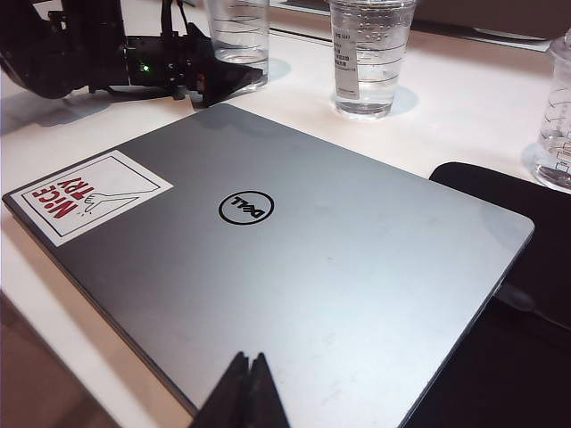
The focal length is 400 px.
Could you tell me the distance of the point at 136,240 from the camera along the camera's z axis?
0.27 metres

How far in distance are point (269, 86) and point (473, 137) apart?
0.26 m

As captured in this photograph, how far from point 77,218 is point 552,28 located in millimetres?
645

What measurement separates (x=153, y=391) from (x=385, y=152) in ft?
0.93

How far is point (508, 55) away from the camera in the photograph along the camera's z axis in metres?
0.58

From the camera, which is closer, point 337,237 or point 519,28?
point 337,237

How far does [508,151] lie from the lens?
38.2 cm

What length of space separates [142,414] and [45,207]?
0.18m

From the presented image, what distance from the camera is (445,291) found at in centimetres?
22.4

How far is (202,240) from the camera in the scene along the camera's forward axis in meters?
0.26

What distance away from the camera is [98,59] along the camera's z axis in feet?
1.44

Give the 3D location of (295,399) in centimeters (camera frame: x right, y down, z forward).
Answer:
(0.2, 8.2, 18.0)

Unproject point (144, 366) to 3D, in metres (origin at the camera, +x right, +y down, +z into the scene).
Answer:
(-0.078, 0.082, 0.217)

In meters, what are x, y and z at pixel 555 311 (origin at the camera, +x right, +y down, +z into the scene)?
(0.149, 0.056, 0.229)

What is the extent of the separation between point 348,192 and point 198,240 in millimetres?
113

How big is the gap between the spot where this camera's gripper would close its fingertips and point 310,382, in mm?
100

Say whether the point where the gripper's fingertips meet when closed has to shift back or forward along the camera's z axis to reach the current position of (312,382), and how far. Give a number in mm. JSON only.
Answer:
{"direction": "forward", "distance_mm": 90}

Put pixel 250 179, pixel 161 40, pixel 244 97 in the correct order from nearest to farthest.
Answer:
1. pixel 250 179
2. pixel 161 40
3. pixel 244 97

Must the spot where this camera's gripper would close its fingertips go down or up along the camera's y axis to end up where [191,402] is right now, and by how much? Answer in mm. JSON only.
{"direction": "down", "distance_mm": 47}

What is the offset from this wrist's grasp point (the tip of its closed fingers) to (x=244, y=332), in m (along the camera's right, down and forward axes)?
(-0.014, 0.024, 0.112)

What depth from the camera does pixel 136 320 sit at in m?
0.22

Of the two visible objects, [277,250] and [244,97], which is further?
[244,97]

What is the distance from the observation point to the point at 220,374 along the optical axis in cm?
19.1

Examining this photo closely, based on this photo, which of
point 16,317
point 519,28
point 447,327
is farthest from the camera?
point 519,28

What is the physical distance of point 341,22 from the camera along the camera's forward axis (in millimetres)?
385

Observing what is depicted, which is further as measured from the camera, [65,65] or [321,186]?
[65,65]

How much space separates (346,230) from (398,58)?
0.764 ft
